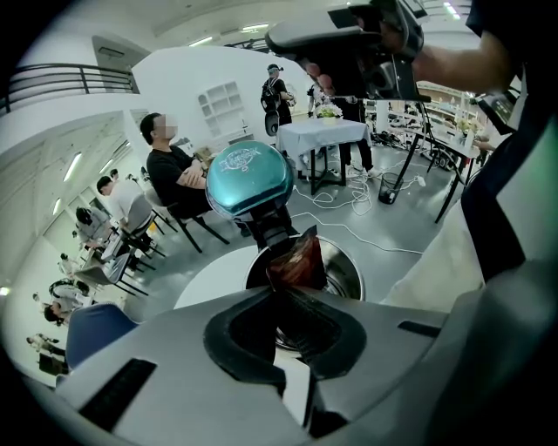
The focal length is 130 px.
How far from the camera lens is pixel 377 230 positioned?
1.049 metres

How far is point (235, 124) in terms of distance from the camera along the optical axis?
9.164ft

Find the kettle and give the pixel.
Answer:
(350,277)

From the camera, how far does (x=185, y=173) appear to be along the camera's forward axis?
0.853 metres

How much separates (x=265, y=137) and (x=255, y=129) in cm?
34.3

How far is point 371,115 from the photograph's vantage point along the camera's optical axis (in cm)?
280.7

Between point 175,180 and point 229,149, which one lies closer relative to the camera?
point 229,149

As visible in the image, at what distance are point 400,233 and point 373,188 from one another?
703 mm

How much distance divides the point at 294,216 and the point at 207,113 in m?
3.394

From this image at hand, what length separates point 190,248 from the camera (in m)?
1.488

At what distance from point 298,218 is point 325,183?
0.713 meters

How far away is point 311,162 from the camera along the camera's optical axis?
4.394ft

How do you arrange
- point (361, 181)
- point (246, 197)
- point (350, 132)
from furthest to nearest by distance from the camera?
1. point (361, 181)
2. point (350, 132)
3. point (246, 197)

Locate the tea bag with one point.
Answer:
[296, 259]

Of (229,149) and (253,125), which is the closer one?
(229,149)

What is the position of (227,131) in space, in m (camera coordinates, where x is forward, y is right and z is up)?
(2.879, -1.343, 2.299)

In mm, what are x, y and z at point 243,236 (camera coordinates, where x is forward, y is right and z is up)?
(1442, -401, -171)

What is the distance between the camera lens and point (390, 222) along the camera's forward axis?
1059 mm

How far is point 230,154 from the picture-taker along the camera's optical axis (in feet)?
0.406
